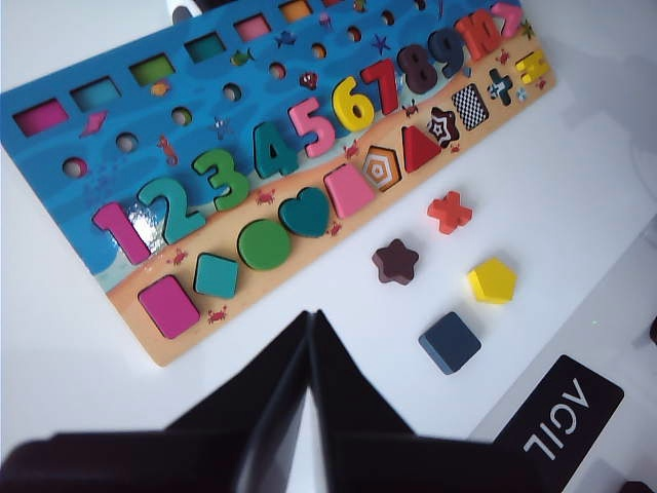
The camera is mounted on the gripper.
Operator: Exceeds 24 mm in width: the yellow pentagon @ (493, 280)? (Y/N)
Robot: Y.
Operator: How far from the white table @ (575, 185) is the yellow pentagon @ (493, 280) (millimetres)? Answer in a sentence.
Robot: I'd say 138 mm.
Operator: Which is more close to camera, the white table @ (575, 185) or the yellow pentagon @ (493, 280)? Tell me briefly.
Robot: The yellow pentagon, it seems.
